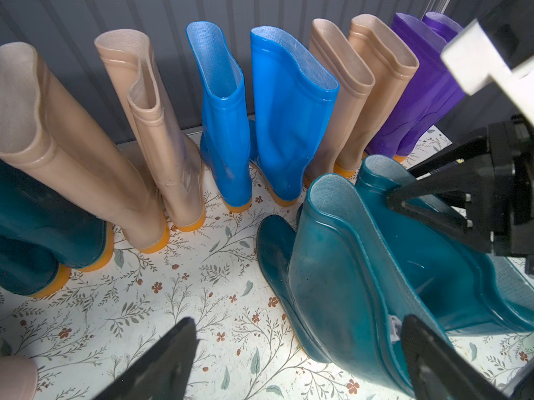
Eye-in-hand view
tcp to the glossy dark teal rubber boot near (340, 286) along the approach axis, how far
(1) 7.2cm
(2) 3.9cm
1
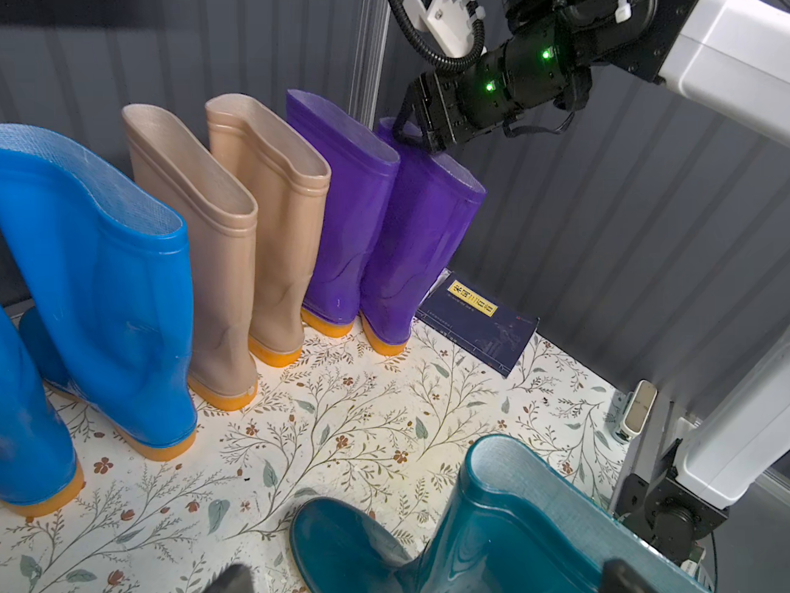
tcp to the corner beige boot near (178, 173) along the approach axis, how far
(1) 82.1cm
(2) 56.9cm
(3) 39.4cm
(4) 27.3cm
4
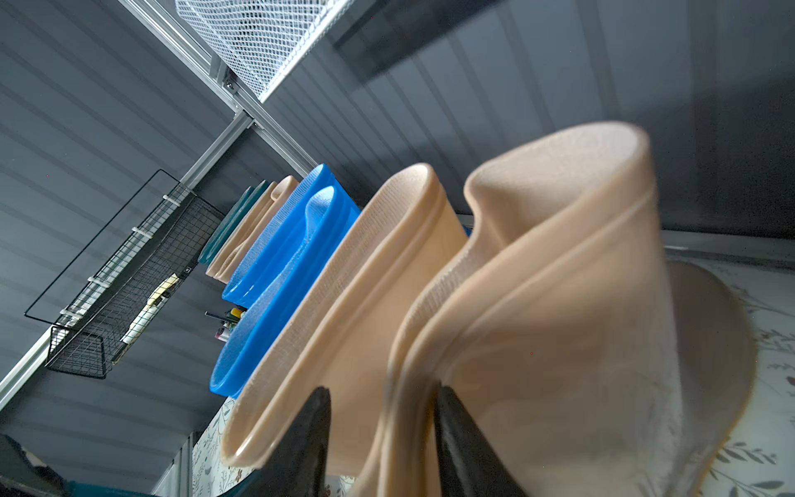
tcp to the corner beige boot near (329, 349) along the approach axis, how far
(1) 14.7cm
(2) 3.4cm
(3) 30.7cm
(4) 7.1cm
2
